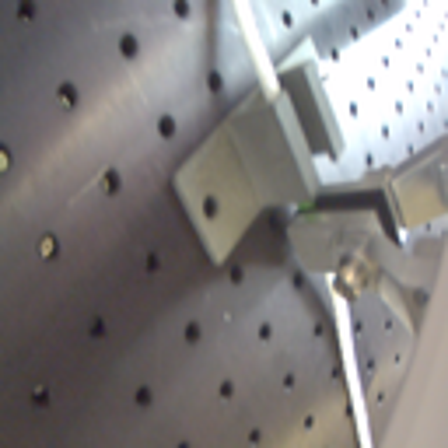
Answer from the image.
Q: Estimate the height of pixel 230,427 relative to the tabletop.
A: 0.0 centimeters.
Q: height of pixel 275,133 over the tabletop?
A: 2.5 centimeters.
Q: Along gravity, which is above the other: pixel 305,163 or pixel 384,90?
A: Pixel 305,163.
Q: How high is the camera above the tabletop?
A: 11.6 centimeters.
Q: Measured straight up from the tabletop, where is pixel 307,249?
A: 2.5 centimeters.
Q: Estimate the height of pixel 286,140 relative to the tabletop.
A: 2.8 centimeters.
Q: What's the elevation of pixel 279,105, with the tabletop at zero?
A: 2.9 centimeters.
